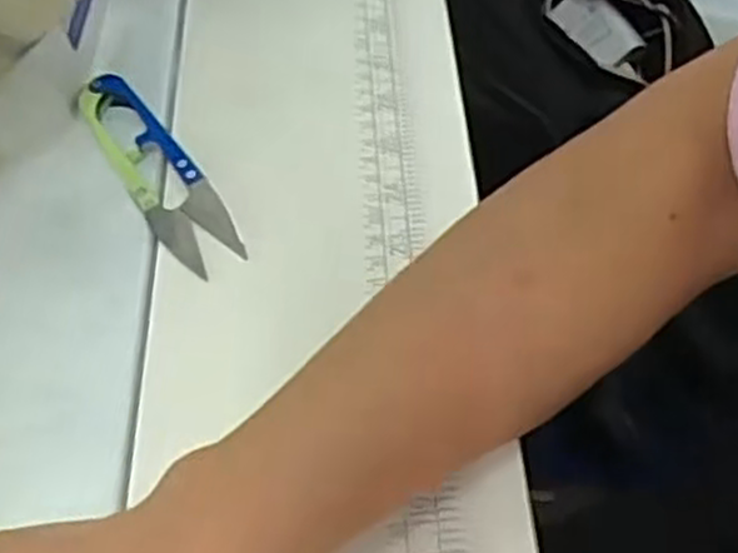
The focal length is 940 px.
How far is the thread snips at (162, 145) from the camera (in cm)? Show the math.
Edge pixels: (87, 81), (207, 281)
Real size ≈ 9.2 cm
Apparent size = √((207 − 87)² + (281 − 81)²) = 233 px
Distance = focal length × real size / apparent size = 940 × 9.2 / 233 = 37.1 cm
